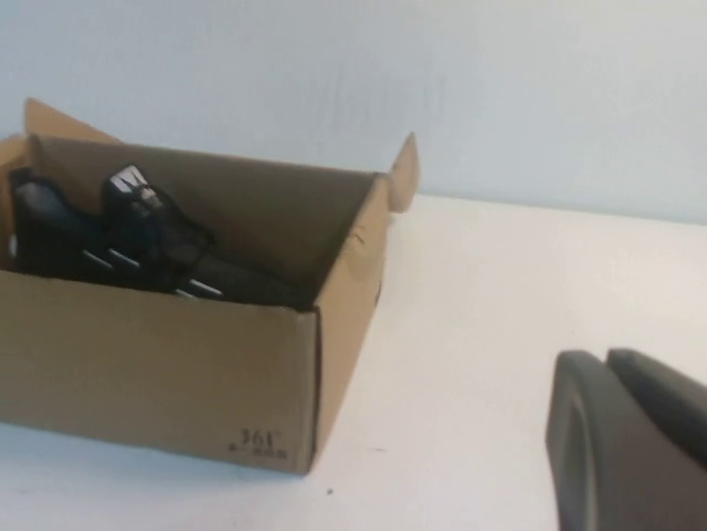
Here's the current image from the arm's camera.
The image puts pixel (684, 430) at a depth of 8.8 cm.
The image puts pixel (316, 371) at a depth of 36.0 cm.
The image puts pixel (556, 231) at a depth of 72.4 cm.
